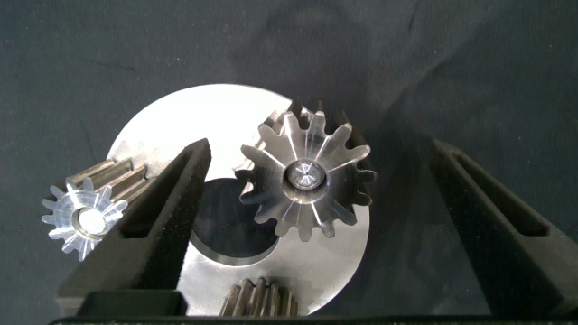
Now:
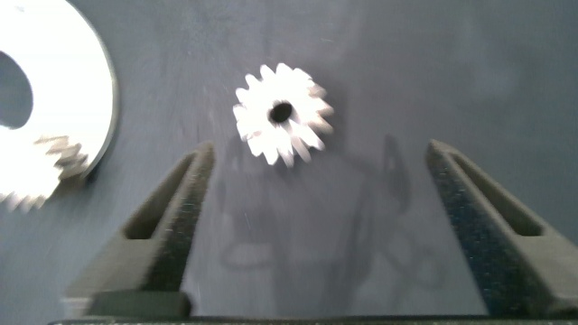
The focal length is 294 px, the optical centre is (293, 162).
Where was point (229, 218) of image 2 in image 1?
out of view
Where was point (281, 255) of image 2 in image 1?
out of view
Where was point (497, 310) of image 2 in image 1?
on the gripper
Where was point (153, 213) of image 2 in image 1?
on the gripper
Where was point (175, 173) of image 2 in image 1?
on the gripper
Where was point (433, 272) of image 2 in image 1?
out of view
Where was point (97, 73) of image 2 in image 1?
[350, 247]
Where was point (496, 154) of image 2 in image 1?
out of view
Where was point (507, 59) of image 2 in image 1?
out of view
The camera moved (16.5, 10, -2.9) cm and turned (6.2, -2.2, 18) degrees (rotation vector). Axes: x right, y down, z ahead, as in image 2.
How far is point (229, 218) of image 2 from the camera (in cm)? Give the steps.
Match in image 1: out of view, so can't triangulate
Estimated depth: about 19.6 cm
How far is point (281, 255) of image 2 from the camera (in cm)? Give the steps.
Match in image 1: out of view, so can't triangulate
Estimated depth: about 20.1 cm
